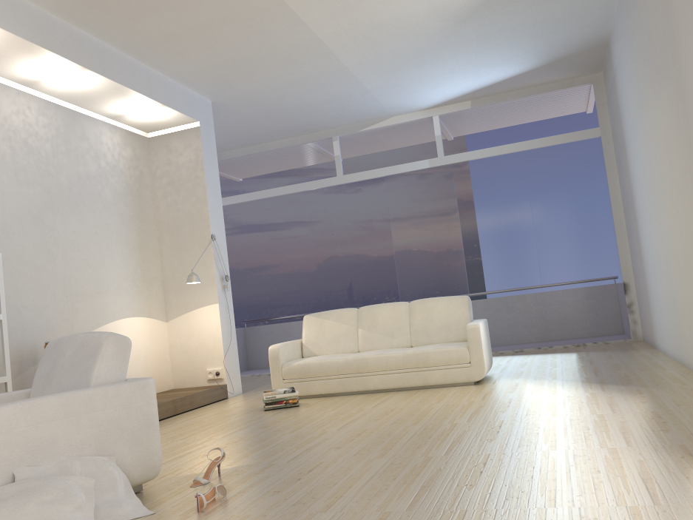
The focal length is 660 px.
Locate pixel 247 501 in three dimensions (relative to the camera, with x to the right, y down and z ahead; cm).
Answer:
(-45, 109, 295)

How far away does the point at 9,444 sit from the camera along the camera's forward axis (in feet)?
9.15

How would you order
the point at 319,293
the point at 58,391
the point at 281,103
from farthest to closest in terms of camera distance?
the point at 319,293 → the point at 281,103 → the point at 58,391

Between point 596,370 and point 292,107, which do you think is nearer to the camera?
point 596,370

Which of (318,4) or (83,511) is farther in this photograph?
(318,4)

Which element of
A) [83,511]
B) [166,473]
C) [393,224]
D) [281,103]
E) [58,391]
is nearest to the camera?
[83,511]

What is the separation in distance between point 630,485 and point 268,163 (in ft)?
30.8

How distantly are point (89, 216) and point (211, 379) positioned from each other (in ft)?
7.44

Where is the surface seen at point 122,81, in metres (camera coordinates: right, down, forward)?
(-2.17, -1.72, 6.34)

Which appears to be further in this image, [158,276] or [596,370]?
[158,276]

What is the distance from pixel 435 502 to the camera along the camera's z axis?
2.61 m

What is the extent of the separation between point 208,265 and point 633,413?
16.4ft

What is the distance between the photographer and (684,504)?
2.26 meters

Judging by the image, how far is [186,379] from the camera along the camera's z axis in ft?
25.0

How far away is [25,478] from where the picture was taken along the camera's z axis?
2795 mm

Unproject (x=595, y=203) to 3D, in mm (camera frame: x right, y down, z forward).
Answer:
(3313, -749, 8780)

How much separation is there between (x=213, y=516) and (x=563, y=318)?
23.0ft

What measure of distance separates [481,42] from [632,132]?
1883 mm

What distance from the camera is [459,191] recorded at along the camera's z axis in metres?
9.34

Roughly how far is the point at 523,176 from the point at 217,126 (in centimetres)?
429

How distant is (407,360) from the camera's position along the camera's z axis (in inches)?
246

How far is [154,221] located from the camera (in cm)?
779

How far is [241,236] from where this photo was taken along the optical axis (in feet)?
46.8
